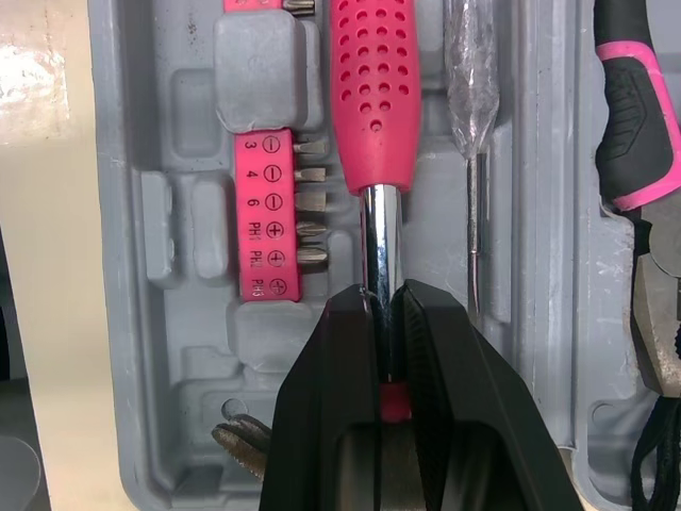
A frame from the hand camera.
Measured from the camera, the pink bit strip at pixel (264,212) is 0.12 meters away.
The straight-line distance between the point at (139,68) and the pink bit strip at pixel (264,212) is 0.05 meters.
The point at (640,411) and the point at (305,389) sit about 0.11 meters from each other.
Of the point at (17,312) and the point at (305,389), the one sitting further away is the point at (17,312).
The distance from the camera to the point at (640,411) is 0.12 meters.
The point at (567,296) is at a depth of 0.12 meters.
The direct distance between the point at (657,398) and the point at (567,296) works out to 0.04 meters.
